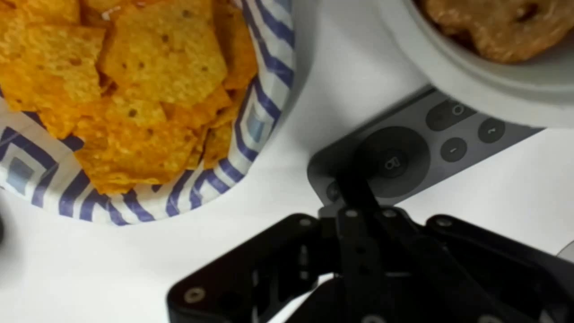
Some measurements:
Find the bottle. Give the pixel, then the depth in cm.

Bottle not visible.

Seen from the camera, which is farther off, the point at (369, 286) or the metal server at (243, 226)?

Metal server not found.

